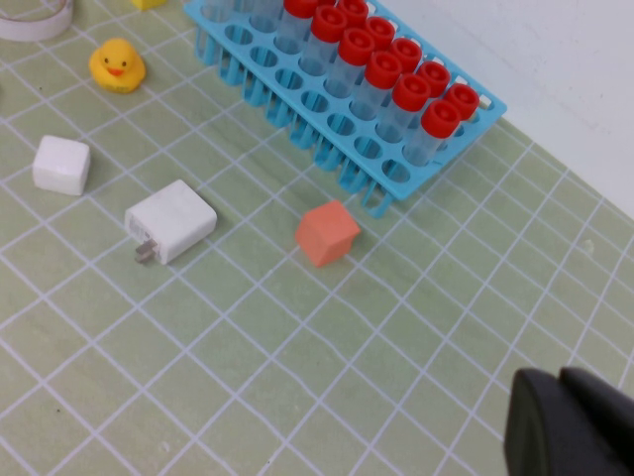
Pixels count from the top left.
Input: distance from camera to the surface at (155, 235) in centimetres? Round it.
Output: 42
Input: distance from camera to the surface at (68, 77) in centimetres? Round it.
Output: 50
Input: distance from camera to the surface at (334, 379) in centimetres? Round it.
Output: 44
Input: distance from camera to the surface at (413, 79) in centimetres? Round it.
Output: 48
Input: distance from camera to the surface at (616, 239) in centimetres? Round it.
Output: 61
